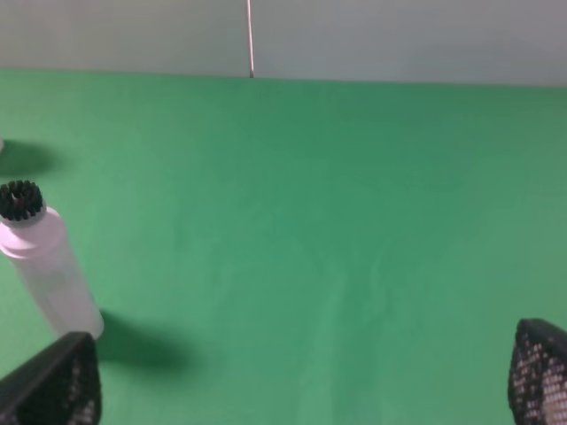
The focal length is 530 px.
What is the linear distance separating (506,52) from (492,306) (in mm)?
351

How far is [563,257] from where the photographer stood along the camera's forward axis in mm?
477

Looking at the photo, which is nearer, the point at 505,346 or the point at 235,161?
the point at 505,346

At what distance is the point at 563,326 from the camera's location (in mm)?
427

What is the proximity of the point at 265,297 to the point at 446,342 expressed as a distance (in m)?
0.147

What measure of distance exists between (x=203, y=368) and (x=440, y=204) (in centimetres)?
27.8

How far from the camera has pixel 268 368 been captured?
1.318 feet

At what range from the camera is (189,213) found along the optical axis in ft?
1.698

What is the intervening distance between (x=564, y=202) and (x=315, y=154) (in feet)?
0.824

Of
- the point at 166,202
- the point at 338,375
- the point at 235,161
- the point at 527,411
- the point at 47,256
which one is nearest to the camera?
the point at 527,411

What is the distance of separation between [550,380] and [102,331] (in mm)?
378

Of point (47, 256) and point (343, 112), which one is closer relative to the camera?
point (47, 256)

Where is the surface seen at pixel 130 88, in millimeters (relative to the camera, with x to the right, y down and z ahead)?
(-189, -161, 673)

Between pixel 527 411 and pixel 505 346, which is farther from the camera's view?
pixel 505 346

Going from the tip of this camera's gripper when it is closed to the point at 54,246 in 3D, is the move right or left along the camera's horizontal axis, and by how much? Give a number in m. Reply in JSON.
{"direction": "left", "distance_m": 0.146}

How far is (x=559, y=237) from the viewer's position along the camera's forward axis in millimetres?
494

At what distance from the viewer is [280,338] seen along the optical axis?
42.0 cm

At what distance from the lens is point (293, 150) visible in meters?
0.587

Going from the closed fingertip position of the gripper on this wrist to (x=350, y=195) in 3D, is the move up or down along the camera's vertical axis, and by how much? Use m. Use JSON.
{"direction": "up", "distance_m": 0.052}

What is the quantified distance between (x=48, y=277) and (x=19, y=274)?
19mm

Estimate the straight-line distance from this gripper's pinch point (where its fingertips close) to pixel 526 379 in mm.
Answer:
48

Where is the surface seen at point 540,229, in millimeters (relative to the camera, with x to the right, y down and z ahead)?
(241, 12, 501)

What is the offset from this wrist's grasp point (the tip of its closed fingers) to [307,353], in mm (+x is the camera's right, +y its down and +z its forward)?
(16, 74, 291)

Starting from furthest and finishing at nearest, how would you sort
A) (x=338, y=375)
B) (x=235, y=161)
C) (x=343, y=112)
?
(x=343, y=112) → (x=235, y=161) → (x=338, y=375)

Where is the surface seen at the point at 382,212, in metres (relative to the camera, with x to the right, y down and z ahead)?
(0.098, -0.004, 0.517)

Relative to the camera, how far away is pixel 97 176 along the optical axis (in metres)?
0.555

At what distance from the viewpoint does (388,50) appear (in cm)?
64.9
